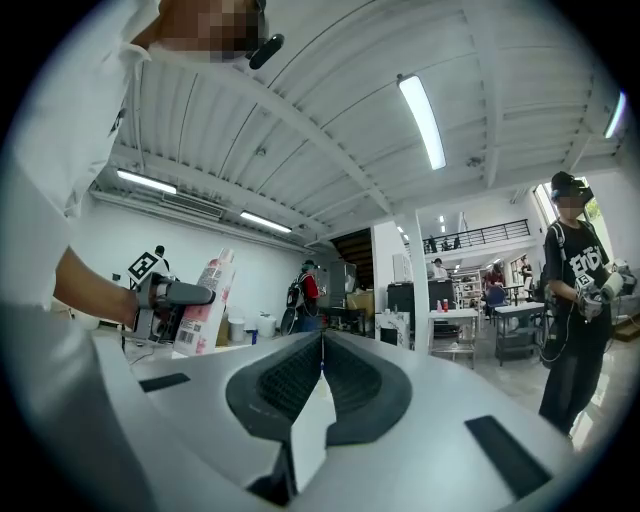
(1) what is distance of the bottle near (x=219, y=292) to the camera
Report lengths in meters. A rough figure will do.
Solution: approx. 0.23 m
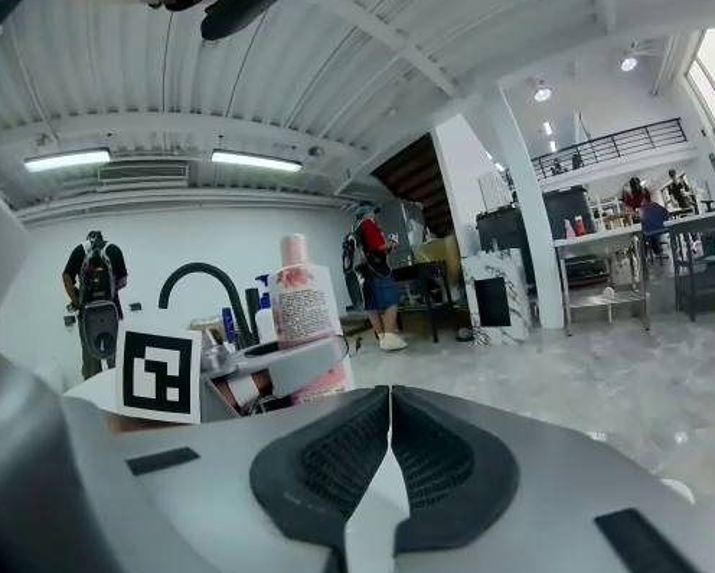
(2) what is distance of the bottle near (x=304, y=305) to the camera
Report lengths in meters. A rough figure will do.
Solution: approx. 0.21 m
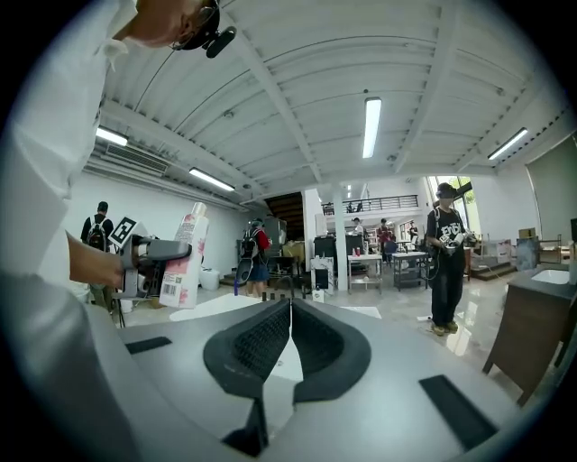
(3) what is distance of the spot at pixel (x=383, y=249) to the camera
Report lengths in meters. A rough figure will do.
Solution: approx. 3.80 m
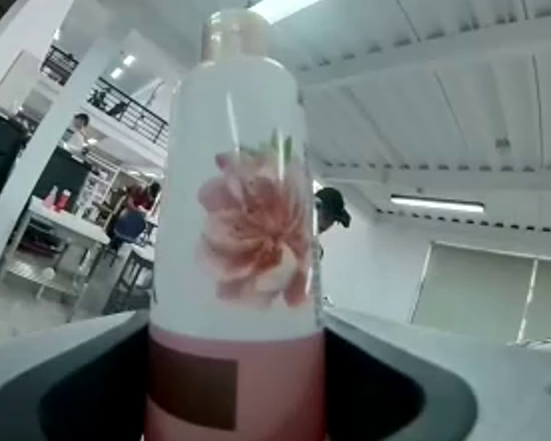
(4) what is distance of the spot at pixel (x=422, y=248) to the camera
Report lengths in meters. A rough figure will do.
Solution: approx. 4.94 m
